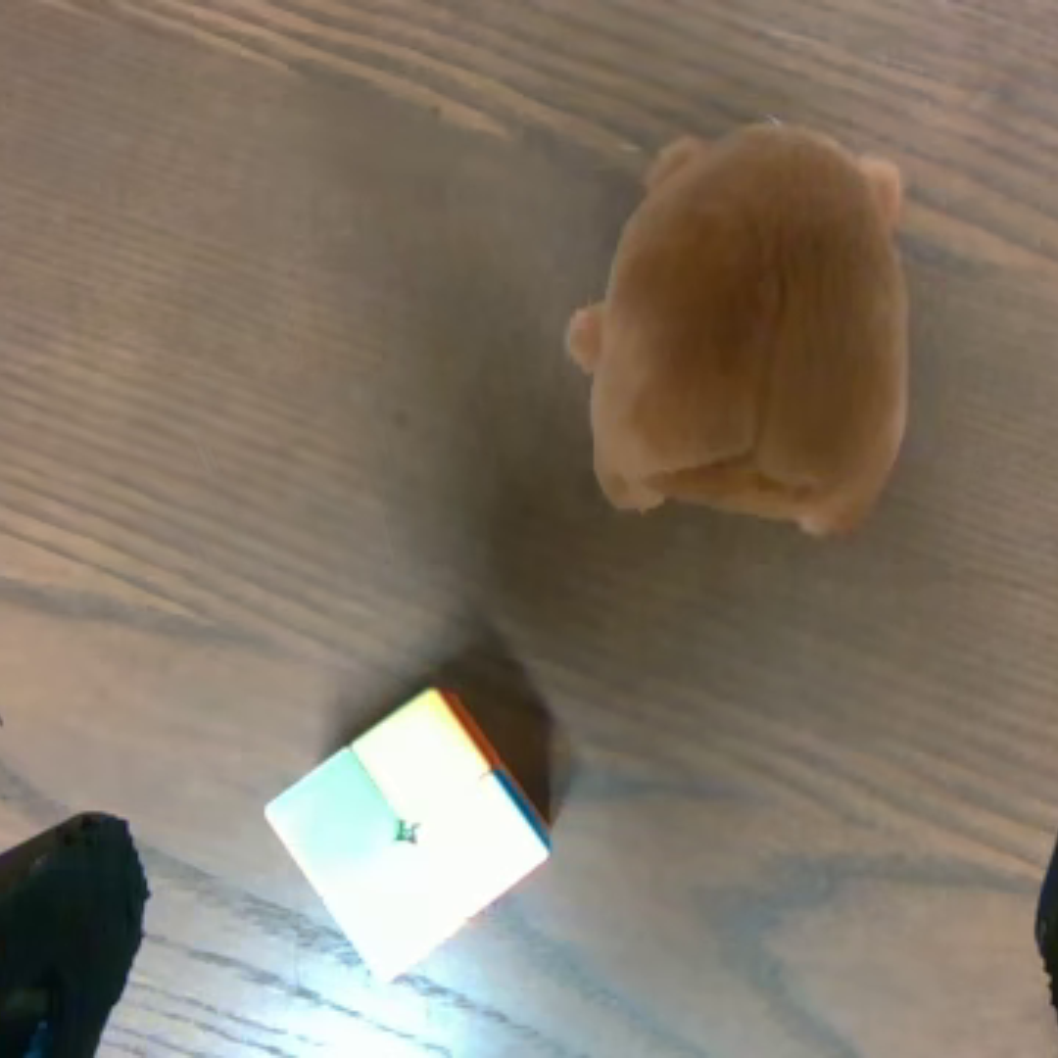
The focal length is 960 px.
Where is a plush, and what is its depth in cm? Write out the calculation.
Pixel: (736, 342)
Opposite edges: (737, 133), (737, 509)
Size in pixels = 509 - 133 = 376 px
Physical size ≈ 9.6 cm
Distance from the camera = focal length * physical size / size in pixels = 960 * 9.6 / 376 = 24.5 cm
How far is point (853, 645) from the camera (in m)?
0.29
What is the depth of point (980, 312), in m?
0.31
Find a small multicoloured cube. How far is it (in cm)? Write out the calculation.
Pixel: (409, 827)
Opposite edges: (322, 897), (500, 767)
Size in pixels = sqrt((500 - 322)^2 + (897 - 767)^2) = 220 px
Physical size ≈ 5.1 cm
Distance from the camera = focal length * physical size / size in pixels = 960 * 5.1 / 220 = 22.3 cm
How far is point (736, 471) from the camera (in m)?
0.24
